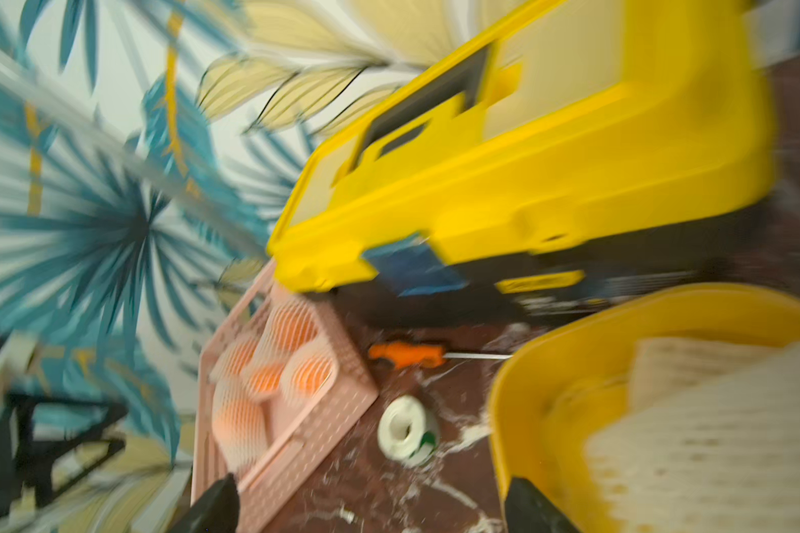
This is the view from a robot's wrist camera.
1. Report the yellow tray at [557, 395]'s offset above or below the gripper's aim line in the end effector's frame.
9.0 centimetres down
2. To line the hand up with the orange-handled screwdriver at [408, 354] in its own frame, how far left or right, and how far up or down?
4.1 centimetres to the right, 12.6 centimetres down
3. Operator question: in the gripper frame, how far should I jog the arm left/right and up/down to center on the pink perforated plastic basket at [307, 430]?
6.8 centimetres to the left, 19.4 centimetres down
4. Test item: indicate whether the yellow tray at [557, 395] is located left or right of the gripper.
right
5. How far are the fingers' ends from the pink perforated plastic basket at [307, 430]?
29.4 centimetres
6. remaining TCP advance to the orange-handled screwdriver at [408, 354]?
24.5 centimetres
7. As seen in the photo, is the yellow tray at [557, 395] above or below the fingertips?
above
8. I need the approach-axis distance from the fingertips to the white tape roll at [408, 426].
18.2 centimetres
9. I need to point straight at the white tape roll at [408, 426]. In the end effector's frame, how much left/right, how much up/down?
3.7 centimetres to the right, 16.0 centimetres down
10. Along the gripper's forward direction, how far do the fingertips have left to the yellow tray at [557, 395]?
14.3 centimetres
